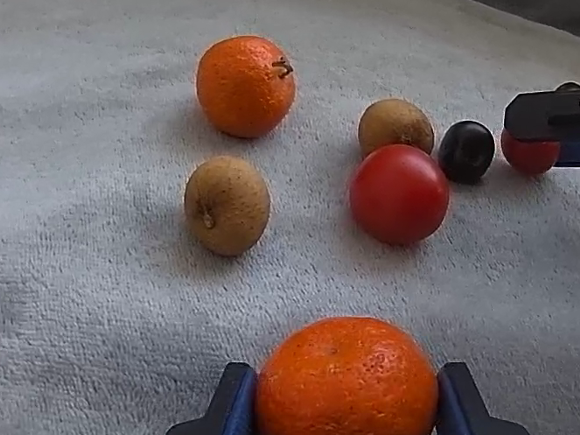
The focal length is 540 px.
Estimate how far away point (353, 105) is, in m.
0.22
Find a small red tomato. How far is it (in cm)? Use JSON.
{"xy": [530, 155], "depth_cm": 20.2}
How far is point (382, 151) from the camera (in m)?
0.17
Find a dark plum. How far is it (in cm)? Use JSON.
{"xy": [464, 150], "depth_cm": 19.7}
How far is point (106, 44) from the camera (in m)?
0.21
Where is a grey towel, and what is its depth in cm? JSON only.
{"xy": [10, 312], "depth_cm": 12.1}
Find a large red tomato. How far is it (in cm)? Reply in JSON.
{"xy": [397, 192], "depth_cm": 16.3}
